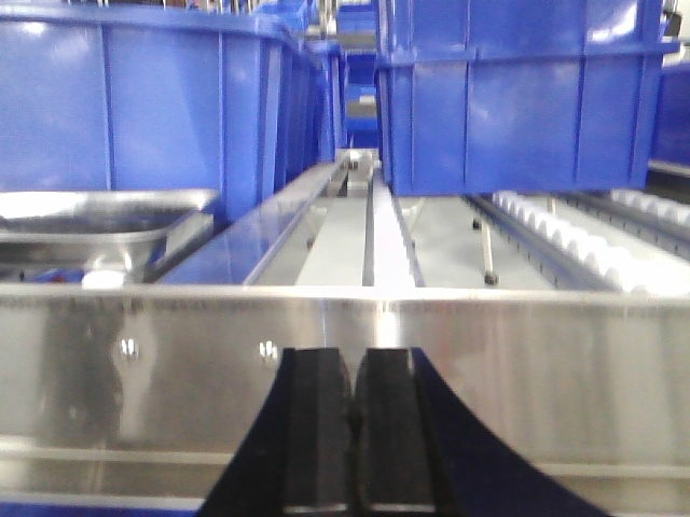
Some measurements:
the spot at 199,469 z distance from camera (cm): 22.8
larger camera distance the spot at 317,366 or the spot at 112,413: spot at 112,413
depth reading for the spot at 656,54 (cm): 60.8
straight-line distance the spot at 317,366 to the spot at 656,54 (cm): 65.9
depth of the spot at 569,79 (cm): 63.5
